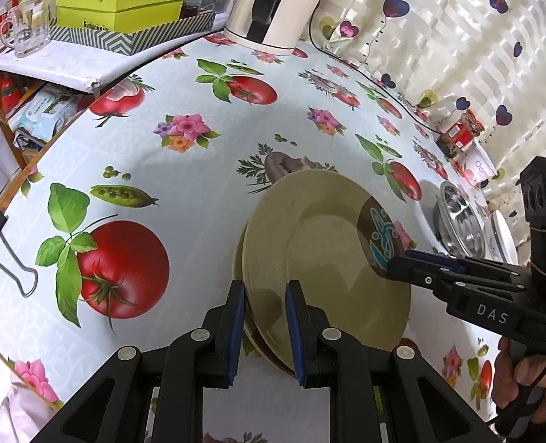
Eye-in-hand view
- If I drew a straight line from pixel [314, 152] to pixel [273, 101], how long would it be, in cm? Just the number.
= 9.1
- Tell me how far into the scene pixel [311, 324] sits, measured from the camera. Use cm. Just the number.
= 8.6
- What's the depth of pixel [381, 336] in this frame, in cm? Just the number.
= 15.2
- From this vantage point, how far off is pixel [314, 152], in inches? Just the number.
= 10.0
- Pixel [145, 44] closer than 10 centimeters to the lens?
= no
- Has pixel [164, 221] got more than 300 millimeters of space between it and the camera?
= no
